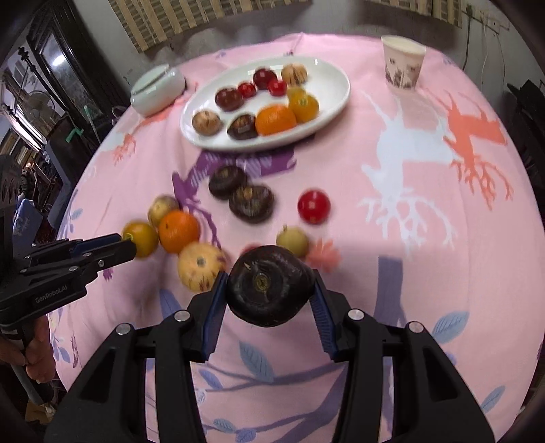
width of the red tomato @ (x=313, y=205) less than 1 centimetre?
nope

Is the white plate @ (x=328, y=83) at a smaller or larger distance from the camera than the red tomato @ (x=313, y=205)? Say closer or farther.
farther

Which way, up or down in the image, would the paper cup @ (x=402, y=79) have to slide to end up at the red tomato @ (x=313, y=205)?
down

